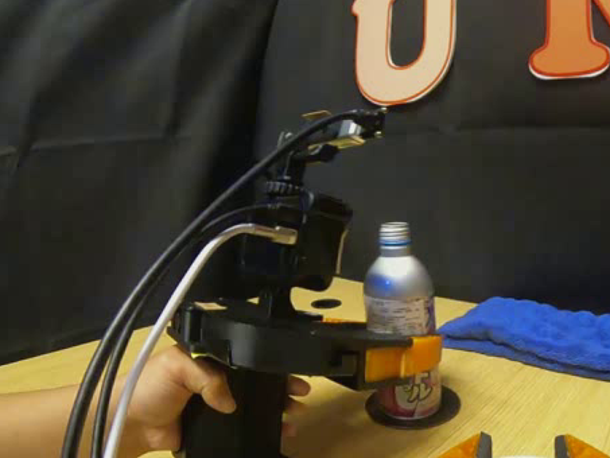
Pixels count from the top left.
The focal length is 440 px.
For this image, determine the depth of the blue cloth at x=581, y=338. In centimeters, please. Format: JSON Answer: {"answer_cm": 41.0}
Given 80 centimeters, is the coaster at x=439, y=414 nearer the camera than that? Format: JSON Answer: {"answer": true}
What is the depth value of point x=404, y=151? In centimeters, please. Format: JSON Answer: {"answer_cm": 73.7}
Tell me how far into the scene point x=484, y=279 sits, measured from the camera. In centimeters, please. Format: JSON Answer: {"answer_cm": 63.0}
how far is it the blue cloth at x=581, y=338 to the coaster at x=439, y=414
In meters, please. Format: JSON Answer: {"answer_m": 0.212}
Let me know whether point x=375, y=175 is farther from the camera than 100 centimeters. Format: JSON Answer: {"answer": false}
